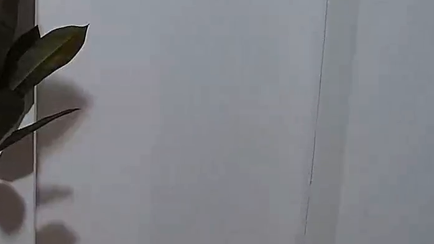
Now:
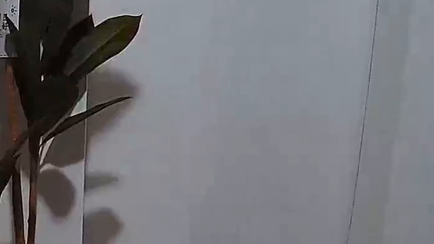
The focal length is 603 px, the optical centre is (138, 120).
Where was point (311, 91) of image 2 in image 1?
[262, 100]
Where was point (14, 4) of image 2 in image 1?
out of view
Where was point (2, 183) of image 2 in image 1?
out of view
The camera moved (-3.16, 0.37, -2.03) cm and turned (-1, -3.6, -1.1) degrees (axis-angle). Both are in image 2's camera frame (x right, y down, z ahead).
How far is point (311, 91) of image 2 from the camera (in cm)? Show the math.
Same point in image 1: (262, 100)
Lens distortion: small
With the camera's turn undone = (262, 100) rotated by (1, 3.6, 1.1) degrees = (303, 92)
Shift in x = 303 − 311 = -8 px, too small to triangulate
Estimated depth ≈ 170.1 cm
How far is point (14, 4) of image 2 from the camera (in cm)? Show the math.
Same point in image 1: out of view, so can't triangulate
Estimated depth ≈ 125.3 cm
